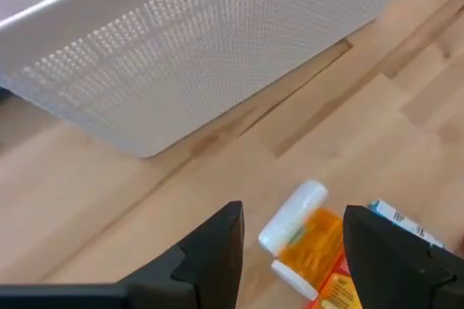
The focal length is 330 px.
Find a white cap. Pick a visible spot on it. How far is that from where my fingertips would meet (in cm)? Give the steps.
Where the fingertips would meet: pixel (294, 216), depth ~ 11.0 cm
White cap: pixel (282, 269), depth ~ 29.7 cm
Forward = object depth - fingertip depth = 29.7 - 11.0 = 18.7 cm
Right of the fingertips ~ 0.7 cm
Down from the fingertips ~ 8.0 cm
Straight-line distance = sqrt(forward**2 + right**2 + down**2) = sqrt(18.7**2 + 0.7**2 + 8.0**2) = 20.4 cm
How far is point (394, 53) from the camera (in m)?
0.405
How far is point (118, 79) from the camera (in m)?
0.195
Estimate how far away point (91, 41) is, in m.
0.154
